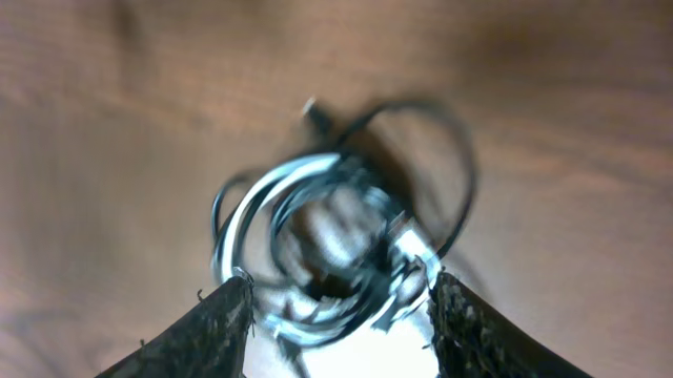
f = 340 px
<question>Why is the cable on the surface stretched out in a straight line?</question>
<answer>It is not straight; it is coiled.</answer>
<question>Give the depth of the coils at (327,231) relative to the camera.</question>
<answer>22.7 cm.</answer>
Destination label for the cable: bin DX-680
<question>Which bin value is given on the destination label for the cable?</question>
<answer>DX-680</answer>
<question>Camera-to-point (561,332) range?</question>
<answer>19.2 cm.</answer>
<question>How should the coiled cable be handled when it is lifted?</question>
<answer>Grip the bundle gently, keeping loops together.</answer>
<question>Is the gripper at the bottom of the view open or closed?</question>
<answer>It is open.</answer>
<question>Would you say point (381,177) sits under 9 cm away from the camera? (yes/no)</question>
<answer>No.</answer>
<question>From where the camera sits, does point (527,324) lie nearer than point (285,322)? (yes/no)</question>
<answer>Yes.</answer>
